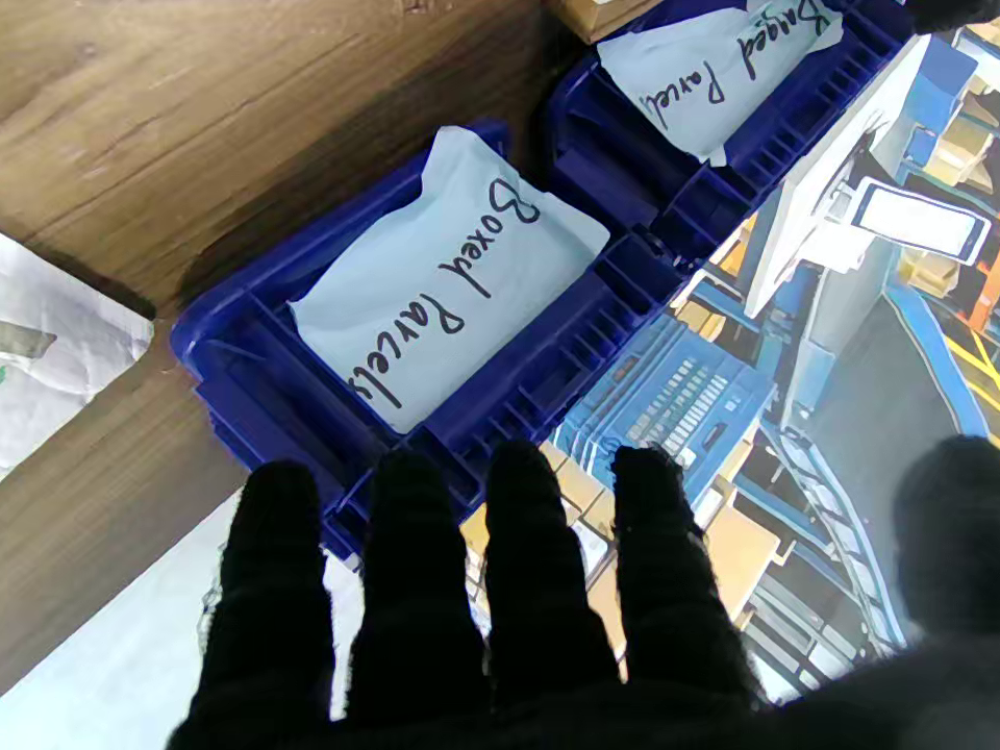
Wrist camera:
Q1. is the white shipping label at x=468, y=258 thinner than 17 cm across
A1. Yes.

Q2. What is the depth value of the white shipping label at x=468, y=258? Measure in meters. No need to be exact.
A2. 0.26 m.

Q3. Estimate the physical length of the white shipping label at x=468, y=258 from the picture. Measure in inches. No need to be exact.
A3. 5 in.

